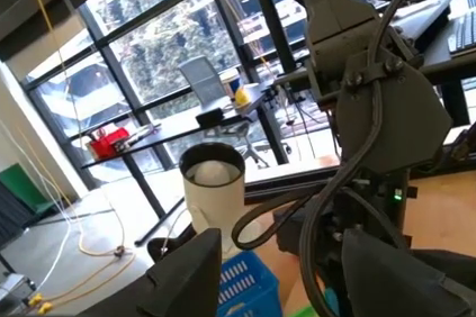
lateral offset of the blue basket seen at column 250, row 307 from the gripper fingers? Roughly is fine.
Left by 8 mm

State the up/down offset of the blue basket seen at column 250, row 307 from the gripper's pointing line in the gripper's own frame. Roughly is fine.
Down by 238 mm

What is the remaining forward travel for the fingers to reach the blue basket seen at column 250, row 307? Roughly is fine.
266 mm

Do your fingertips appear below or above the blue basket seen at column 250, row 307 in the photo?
Above

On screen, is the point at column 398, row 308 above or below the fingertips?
Below

